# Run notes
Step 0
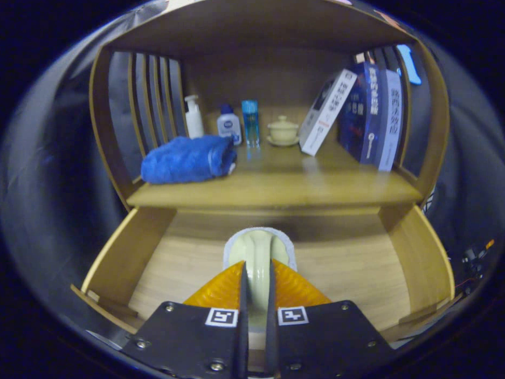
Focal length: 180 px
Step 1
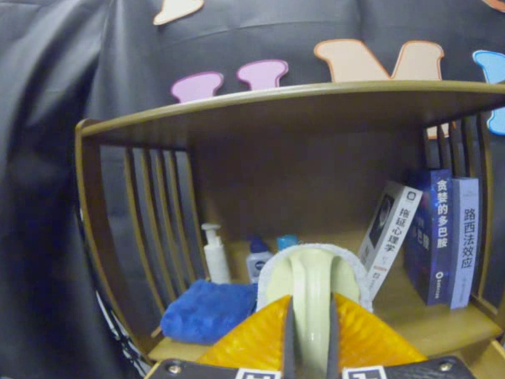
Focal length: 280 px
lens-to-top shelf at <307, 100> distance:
10.2 inches.
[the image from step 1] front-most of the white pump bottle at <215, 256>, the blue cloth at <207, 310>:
The blue cloth.
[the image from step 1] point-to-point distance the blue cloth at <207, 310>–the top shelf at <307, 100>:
14.4 inches.
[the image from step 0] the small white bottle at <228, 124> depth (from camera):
17.0 inches.
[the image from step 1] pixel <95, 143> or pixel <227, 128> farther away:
Pixel <227, 128>.
